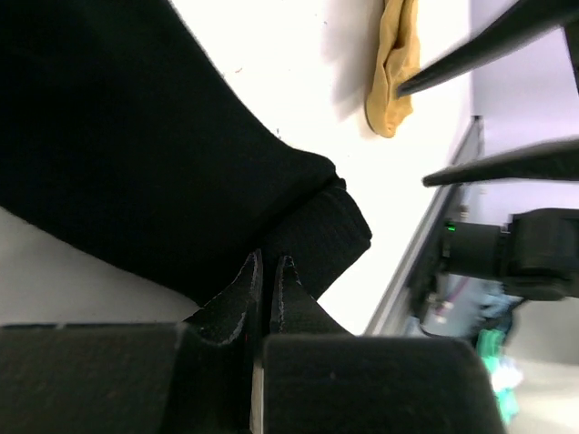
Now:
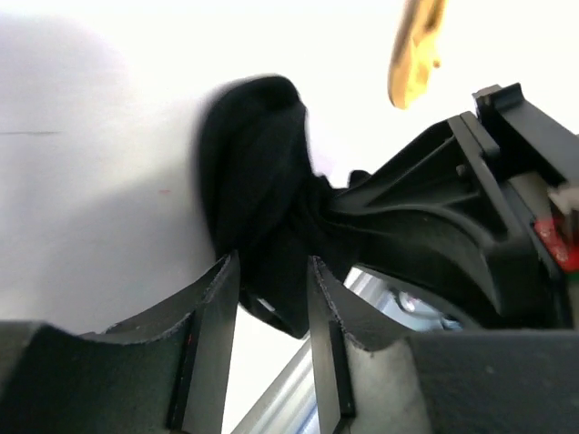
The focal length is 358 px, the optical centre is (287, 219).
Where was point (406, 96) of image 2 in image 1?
[387, 128]
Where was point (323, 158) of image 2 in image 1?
hidden
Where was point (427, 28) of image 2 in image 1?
[396, 49]
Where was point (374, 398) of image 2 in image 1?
on the gripper
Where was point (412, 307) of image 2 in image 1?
[442, 329]
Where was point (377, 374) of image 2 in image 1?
on the gripper
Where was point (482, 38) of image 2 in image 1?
[468, 24]
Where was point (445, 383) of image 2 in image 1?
on the gripper
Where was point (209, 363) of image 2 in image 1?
on the gripper
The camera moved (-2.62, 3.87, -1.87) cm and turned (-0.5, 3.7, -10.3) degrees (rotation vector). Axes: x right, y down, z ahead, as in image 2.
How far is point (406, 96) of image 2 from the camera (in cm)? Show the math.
Match in image 1: (387, 128)
Lens distortion: small
With the camera's turn undone = (387, 128) rotated by (0.5, -3.7, 10.3) degrees = (377, 143)
Disparity in y = 143 − 96 = 47 px
Pixels from centre = 143 − 219 = -76 px
Depth = (focal length × move down − pixels from centre × move ahead) / disparity = (358 × 3.87 − (-76) × (-1.87)) / 47 = (1385.46 − 142.12) / 47 = 1243.34 / 47 = 26.5 cm
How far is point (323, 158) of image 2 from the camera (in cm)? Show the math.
Match in image 1: hidden, so can't triangulate
Depth by eye ≈ 22.1 cm
